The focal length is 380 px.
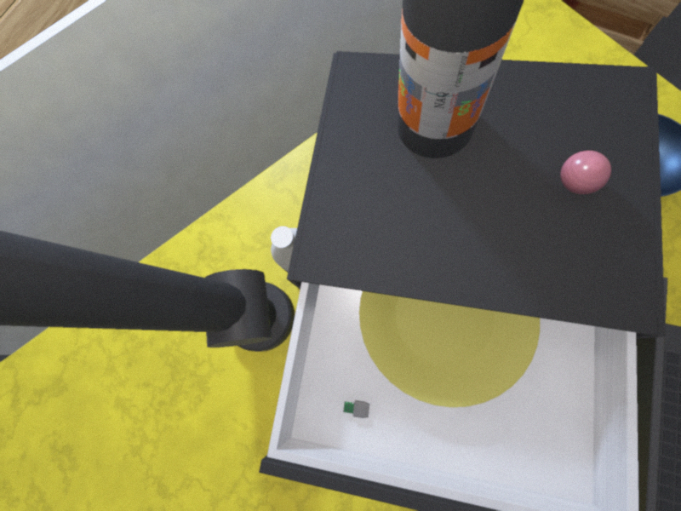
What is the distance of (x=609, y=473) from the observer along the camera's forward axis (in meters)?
0.38

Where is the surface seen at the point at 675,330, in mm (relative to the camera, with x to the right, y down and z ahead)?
(521, 116, 587)

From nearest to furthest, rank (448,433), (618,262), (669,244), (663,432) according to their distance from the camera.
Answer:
(618,262)
(448,433)
(663,432)
(669,244)

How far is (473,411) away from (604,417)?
131mm

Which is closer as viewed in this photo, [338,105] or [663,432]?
[338,105]

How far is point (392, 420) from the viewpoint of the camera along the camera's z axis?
1.449 ft

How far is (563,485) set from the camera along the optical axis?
0.41m

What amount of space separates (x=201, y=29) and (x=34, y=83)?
31.2cm

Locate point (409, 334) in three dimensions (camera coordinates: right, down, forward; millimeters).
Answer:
(85, 96, 460)

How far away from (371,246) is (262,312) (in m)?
0.22

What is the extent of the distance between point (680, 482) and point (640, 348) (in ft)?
0.91

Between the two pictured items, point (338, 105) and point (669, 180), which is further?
point (669, 180)

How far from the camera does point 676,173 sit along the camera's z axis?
0.64 meters

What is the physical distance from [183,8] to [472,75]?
0.65m

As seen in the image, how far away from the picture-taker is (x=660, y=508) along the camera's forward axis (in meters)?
0.53

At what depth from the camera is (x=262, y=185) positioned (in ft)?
2.47

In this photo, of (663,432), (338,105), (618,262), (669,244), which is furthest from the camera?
(669,244)

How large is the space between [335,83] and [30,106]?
0.59 metres

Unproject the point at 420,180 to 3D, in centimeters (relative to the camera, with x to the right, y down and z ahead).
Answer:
(9.0, -8.4, 42.3)

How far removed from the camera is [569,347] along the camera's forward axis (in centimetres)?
43.9

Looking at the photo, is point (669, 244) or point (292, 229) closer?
point (292, 229)

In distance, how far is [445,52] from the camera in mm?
281

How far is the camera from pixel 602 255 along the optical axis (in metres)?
0.38
